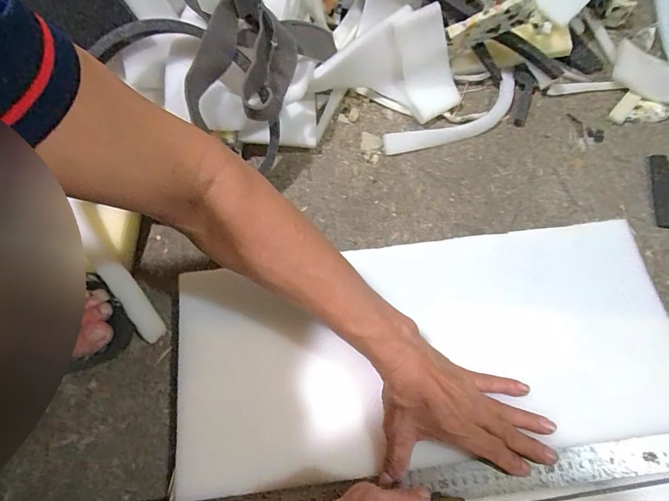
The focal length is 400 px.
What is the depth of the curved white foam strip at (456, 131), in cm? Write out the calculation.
Edges: (383, 153), (515, 82)
Real size ≈ 20.1 cm
Size in pixels = √((515 - 383)² + (153 - 82)²) = 150 px
Depth = focal length × real size / size in pixels = 400 × 20.1 / 150 = 53.6 cm
